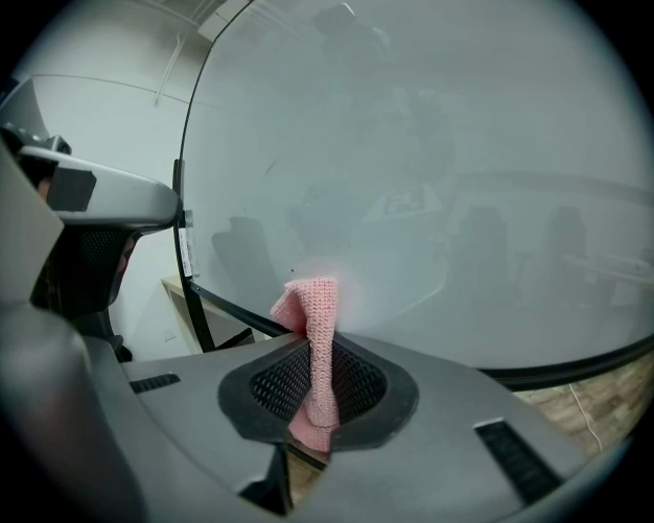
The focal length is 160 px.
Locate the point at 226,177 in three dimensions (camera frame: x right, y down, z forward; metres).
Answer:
(-0.111, -0.091, 0.144)

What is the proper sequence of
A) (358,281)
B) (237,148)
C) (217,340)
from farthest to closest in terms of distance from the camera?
1. (217,340)
2. (237,148)
3. (358,281)

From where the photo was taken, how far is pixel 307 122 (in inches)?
3.34

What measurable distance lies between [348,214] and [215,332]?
1487 millimetres

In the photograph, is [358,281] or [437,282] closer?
[437,282]

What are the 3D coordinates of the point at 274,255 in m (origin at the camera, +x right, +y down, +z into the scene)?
(-0.041, -0.005, 0.120)

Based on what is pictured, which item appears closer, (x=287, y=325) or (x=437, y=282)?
(x=437, y=282)

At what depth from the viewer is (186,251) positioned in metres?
0.26

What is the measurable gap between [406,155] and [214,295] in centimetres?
27.6

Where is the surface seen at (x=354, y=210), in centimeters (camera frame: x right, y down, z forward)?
(1.5, -2.7, 8.1)

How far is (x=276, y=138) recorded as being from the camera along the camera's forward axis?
100 mm

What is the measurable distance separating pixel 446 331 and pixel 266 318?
0.471ft

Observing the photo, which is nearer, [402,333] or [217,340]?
[402,333]

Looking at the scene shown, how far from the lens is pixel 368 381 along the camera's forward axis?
6.5 cm

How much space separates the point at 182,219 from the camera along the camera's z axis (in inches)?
9.64

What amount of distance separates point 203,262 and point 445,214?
0.980ft

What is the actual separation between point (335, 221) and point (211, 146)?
8.90 inches

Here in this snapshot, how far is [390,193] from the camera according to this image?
2.79 inches

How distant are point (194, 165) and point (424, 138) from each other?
329mm

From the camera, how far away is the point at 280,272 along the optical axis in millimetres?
120

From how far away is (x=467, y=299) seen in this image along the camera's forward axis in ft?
0.24

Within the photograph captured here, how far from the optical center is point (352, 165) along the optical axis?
0.08 meters

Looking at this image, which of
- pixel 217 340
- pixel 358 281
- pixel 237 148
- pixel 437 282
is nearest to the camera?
pixel 437 282
